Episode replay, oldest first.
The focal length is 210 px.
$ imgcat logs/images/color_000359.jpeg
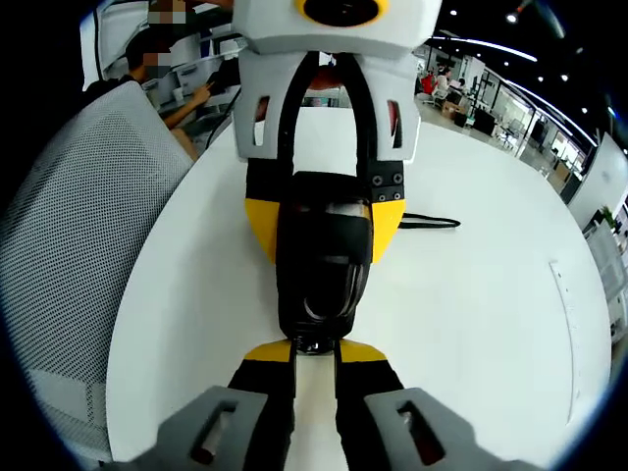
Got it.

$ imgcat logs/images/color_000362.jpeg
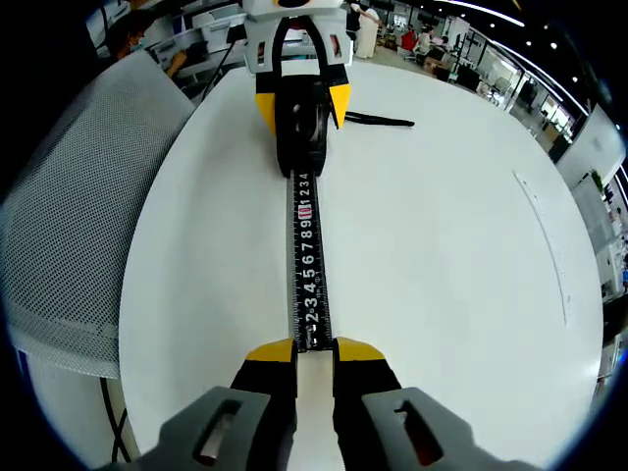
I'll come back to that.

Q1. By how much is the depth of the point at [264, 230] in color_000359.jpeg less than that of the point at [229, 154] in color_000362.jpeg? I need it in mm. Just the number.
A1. 87

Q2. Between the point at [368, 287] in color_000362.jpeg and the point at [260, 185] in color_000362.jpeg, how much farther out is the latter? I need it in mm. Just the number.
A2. 39

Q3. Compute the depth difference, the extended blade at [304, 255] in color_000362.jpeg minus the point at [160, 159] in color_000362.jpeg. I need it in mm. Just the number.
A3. -84

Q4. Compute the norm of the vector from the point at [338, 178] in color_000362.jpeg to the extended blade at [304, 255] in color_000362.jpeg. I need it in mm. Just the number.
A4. 90

